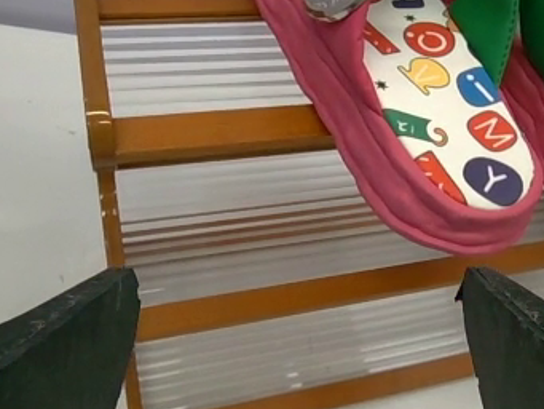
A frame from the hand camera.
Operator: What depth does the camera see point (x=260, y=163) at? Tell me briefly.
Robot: Looks like 64 centimeters.
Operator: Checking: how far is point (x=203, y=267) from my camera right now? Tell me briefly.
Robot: It's roughly 58 centimeters from the lens.
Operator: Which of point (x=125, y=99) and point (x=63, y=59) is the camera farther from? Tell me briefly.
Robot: I think point (x=63, y=59).
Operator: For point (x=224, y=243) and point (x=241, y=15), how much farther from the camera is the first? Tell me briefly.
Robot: About 25 centimeters.
